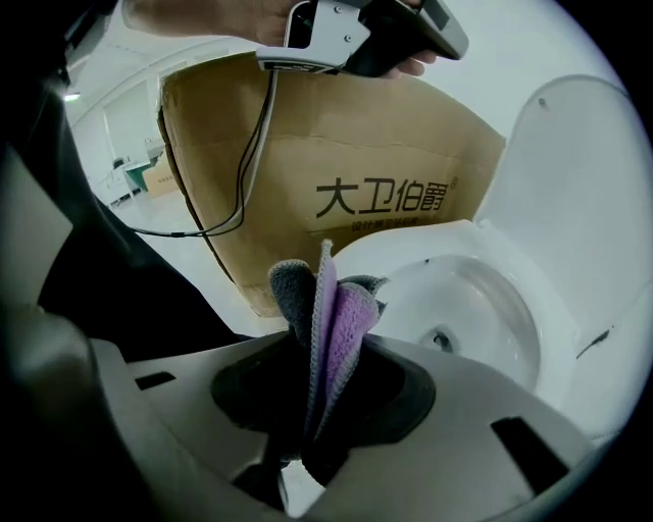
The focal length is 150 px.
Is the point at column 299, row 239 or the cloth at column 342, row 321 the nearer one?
Of the point at column 299, row 239 and the cloth at column 342, row 321, the lower depth value goes to the cloth at column 342, row 321.

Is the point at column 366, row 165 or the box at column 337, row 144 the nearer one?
Of the point at column 366, row 165 and the box at column 337, row 144, the lower depth value goes to the box at column 337, row 144.

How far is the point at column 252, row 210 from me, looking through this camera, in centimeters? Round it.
The range from the camera to the point at column 252, row 210 is 24 centimeters.

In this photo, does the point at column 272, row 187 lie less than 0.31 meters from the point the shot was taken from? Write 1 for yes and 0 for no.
1

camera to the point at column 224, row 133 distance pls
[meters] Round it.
The camera is separated from the point at column 224, row 133 by 0.16 meters.

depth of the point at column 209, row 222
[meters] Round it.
The point at column 209, row 222 lies at roughly 0.24 meters from the camera.

